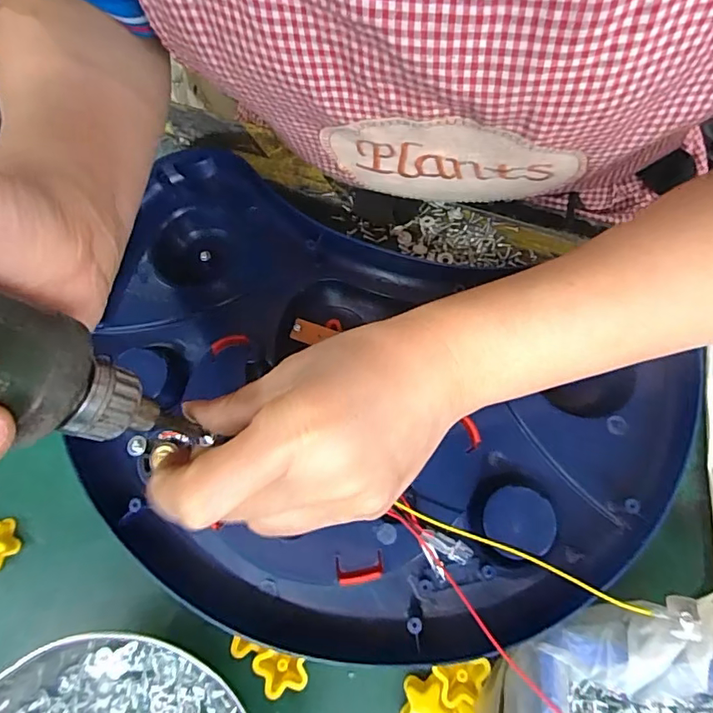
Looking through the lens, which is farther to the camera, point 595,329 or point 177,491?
point 595,329

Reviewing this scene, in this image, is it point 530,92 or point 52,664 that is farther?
point 52,664

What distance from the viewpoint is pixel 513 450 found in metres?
0.262

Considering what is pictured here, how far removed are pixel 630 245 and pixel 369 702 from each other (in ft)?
0.822

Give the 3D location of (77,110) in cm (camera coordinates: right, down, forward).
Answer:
(-12.0, -10.8, 21.1)

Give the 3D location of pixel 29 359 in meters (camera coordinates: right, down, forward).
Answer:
(-0.091, 0.000, 0.144)

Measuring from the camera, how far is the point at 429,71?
0.556 ft

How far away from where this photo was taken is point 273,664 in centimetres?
26.4

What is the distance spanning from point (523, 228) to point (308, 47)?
0.195m

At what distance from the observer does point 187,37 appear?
0.204 m

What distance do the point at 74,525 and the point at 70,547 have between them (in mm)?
12

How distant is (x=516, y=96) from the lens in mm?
172

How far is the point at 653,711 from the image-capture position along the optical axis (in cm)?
21.9

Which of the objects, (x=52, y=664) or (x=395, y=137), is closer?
(x=395, y=137)

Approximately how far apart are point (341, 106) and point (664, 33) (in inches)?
4.88

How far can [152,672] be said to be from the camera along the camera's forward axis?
239 mm

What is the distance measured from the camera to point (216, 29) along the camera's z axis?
0.635 feet

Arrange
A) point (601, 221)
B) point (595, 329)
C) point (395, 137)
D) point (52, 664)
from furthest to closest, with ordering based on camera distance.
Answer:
point (601, 221), point (52, 664), point (395, 137), point (595, 329)

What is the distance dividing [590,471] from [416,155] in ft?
0.602

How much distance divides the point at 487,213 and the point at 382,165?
10.1 cm

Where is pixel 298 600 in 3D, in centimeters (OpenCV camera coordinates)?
(-2.7, 11.5, 25.5)

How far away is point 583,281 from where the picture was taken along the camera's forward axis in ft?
0.647

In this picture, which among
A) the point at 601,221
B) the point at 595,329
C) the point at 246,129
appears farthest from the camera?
the point at 246,129
